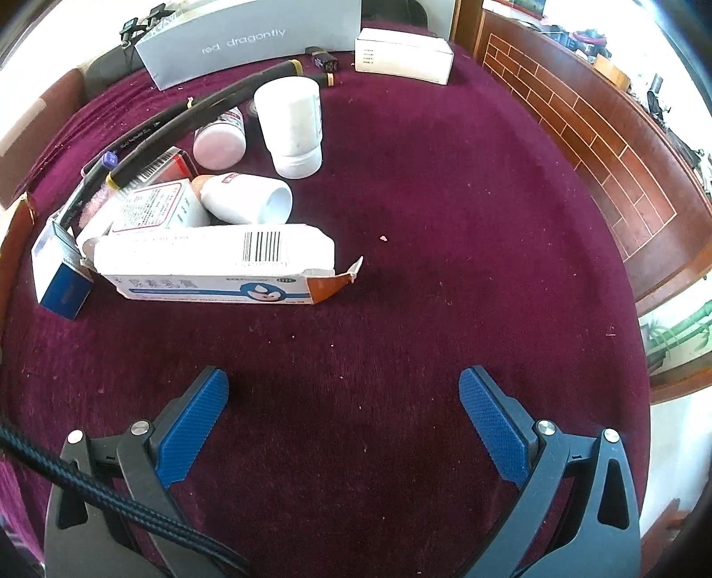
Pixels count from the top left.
What's the range from the camera to point (213, 159)? Roughly is fine. Say it as you would aloud.
Answer: fourteen centimetres
Could you check which is nearer to the camera, point (161, 481) or point (256, 482)?
Answer: point (161, 481)
Which is the far one, point (273, 286) or point (369, 77)?
Answer: point (369, 77)
Is the distance from the camera to point (219, 193) smaller than the distance from the camera to point (357, 522)? Write 1 for yes and 0 for no.
Answer: 0
